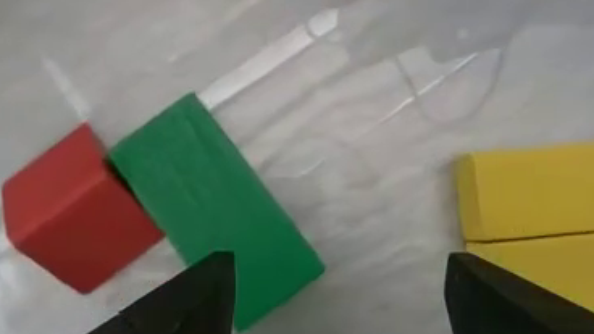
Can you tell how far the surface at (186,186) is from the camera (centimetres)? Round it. 14
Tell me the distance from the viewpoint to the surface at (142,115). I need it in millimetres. 153
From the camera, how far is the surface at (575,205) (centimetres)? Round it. 14
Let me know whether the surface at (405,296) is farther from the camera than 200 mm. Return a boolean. False
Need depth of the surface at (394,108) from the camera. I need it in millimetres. 157
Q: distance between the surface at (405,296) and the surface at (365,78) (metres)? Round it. 0.07
